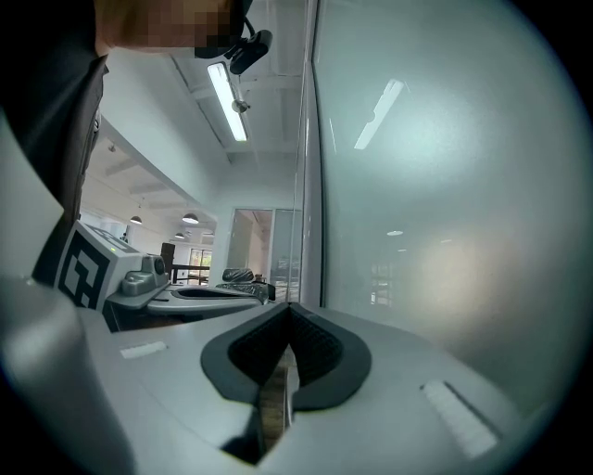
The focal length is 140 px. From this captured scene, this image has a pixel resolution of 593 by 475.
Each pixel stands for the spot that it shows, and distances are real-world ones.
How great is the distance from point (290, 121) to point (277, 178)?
141.7cm

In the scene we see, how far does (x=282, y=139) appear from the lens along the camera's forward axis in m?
2.856

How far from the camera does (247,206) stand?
3.335 m

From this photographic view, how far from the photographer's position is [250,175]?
345.6 centimetres

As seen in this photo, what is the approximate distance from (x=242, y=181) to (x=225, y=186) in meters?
0.471

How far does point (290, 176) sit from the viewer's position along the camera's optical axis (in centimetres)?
347.8

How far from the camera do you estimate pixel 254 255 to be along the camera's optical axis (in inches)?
144.43

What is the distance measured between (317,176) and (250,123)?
10.441 feet

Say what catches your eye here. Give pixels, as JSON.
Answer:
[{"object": "door", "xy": [446, 223]}]

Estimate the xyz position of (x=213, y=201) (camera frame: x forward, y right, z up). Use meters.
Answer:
(3.326, -2.075, 0.839)

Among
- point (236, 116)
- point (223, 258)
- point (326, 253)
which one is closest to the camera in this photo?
point (326, 253)

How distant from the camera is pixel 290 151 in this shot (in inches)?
126.71

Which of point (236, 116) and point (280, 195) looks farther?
point (280, 195)

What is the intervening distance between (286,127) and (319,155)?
3008mm

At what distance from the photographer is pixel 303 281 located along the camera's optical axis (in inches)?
10.29

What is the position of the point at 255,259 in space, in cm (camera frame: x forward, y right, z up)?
(364.8, -101.7, -67.7)

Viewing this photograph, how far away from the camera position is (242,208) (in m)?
3.332

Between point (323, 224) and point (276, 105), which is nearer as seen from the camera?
point (323, 224)
